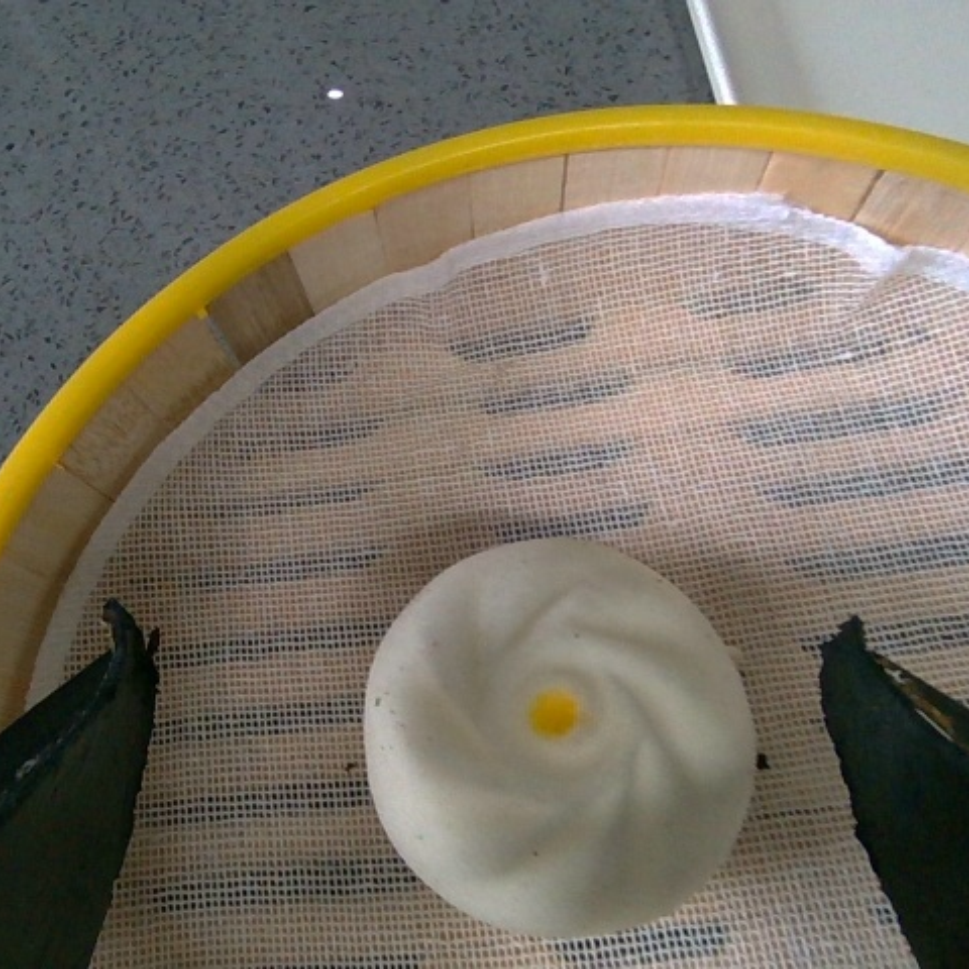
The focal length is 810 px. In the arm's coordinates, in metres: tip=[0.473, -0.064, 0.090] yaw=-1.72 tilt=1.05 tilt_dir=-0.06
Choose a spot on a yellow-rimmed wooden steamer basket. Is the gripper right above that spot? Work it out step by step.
Yellow-rimmed wooden steamer basket: at (895, 186)
Where the gripper would land: (479, 682)
Gap right in the image ≈ 0.071 m
Gap up in the image ≈ 0.077 m
Image right, in the arm's axes = (cos(yaw), sin(yaw)) = (cos(-1.72), sin(-1.72)) = (-0.149, -0.989)
Image up, in the arm's axes = (-sin(yaw), cos(yaw)) = (0.989, -0.149)
Move = gap right · image right + gap up · image up = 0.071 · (-0.149, -0.989) + 0.077 · (0.989, -0.149) = (0.066, -0.082) m
Target = tip + move = (0.473, -0.064) + (0.066, -0.082) = (0.539, -0.146) m
Length of the move = √(0.066² + (-0.082)²) = 0.105 m
Lined up (within 0.02 m)? 0.105 ≥ 0.02, so no
